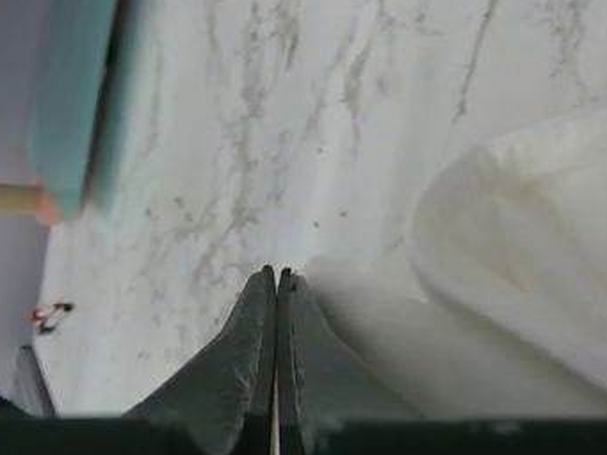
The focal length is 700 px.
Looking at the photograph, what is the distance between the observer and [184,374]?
9.3 cm

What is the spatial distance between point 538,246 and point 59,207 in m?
0.574

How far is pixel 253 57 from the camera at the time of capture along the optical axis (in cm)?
41.2

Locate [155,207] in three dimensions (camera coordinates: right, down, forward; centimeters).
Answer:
(-11.3, -1.6, 53.3)

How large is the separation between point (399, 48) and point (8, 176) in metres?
0.647

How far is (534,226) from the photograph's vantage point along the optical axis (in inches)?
7.11

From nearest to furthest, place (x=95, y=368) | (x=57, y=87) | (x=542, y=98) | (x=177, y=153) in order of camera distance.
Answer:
1. (x=542, y=98)
2. (x=177, y=153)
3. (x=95, y=368)
4. (x=57, y=87)

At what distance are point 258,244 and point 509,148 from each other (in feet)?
0.746

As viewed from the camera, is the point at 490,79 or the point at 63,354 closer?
the point at 490,79

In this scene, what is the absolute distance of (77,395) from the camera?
674 millimetres

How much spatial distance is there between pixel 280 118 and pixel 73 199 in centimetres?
31.5

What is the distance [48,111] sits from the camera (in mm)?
722

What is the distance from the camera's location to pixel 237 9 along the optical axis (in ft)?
1.426

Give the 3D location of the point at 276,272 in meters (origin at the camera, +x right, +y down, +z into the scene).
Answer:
(-0.014, 0.024, 0.377)

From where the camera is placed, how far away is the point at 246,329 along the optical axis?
0.109 meters

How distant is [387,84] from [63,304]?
522mm

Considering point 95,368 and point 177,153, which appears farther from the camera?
point 95,368

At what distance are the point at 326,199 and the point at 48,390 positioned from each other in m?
0.547

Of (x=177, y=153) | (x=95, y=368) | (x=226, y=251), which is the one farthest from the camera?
(x=95, y=368)

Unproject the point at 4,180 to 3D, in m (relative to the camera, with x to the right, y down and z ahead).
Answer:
(-0.355, -0.056, 0.815)

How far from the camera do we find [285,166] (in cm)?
37.6

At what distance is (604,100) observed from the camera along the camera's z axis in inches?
8.58

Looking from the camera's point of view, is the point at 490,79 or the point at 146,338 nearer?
the point at 490,79
